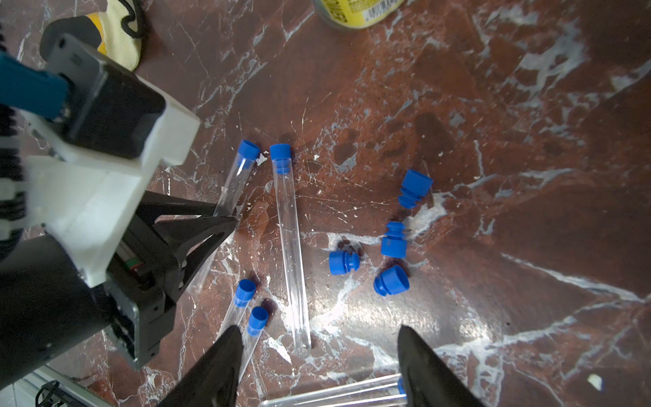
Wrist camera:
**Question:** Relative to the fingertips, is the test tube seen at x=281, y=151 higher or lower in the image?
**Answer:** Higher

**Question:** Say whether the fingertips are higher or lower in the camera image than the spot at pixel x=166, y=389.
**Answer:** Higher

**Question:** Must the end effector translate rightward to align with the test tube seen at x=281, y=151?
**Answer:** No

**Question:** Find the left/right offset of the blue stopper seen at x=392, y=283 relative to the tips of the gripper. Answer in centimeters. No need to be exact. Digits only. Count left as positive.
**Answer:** -5

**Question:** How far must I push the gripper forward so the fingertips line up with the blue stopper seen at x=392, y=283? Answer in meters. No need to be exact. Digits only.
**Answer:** 0.05

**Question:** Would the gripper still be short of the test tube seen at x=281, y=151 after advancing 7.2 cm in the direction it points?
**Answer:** Yes

